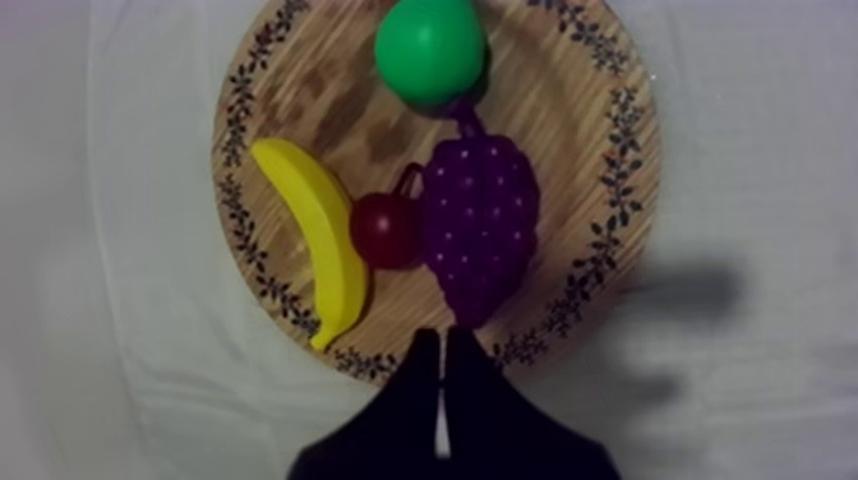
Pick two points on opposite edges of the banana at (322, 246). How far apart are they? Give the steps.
Real span: about 13.5 cm
Edges: (291, 143), (348, 329)
Span in pixels = sqrt((348 - 291)^2 + (329 - 143)^2) = 195 px
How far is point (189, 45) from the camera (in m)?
0.386
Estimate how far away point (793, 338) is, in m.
0.256
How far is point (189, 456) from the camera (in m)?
0.465
